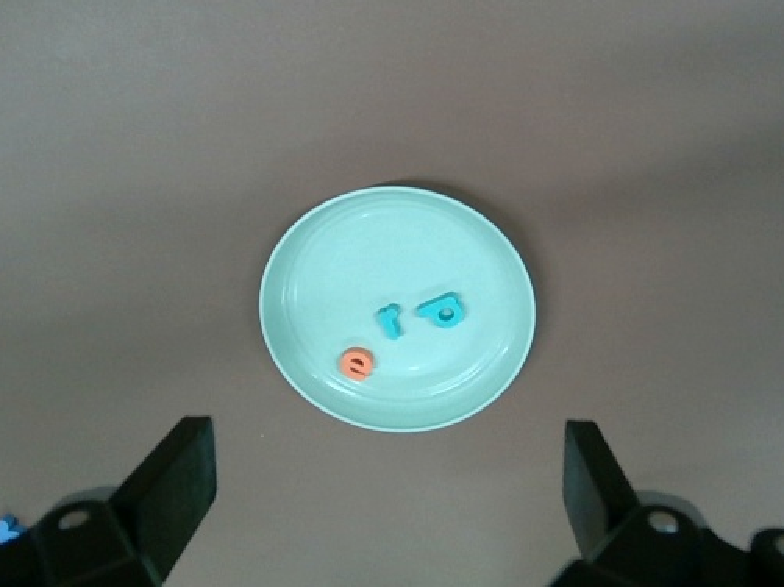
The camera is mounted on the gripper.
How far is the green plate @ (306, 291) displaced sideways from the gripper fingers? Use a full sentence. The side offset from the fingertips to the green plate @ (306, 291) works out to 8.2 cm to the left.
how much further does the gripper need to advance to be level with the green plate @ (306, 291)
Use a full sentence. Depth-wise, along the approach, the green plate @ (306, 291) lies in front of the fingers by 28.6 cm.
